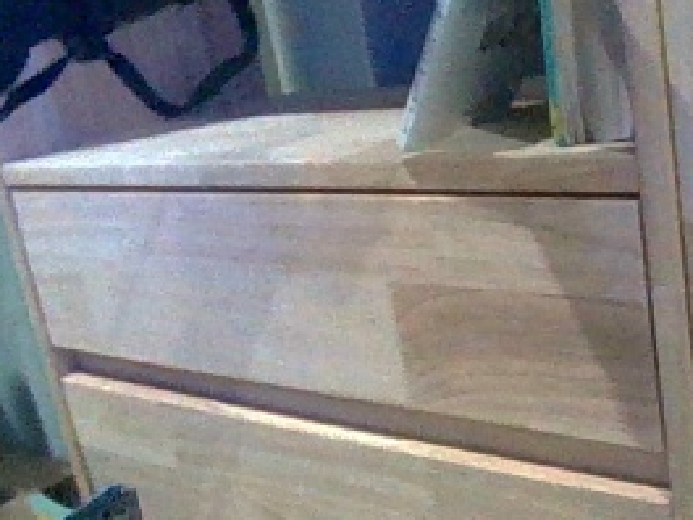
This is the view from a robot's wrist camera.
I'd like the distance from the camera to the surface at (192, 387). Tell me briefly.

Around 0.795 metres.

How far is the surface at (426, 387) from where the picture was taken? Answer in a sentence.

I'd say 0.614 metres.

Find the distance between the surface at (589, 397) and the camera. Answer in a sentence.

It's 0.535 metres away.

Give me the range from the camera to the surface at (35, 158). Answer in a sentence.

I'd estimate 0.863 metres.

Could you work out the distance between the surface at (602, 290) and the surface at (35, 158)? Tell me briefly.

Straight line: 0.522 metres.

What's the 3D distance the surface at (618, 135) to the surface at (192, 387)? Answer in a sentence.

It's about 0.411 metres.

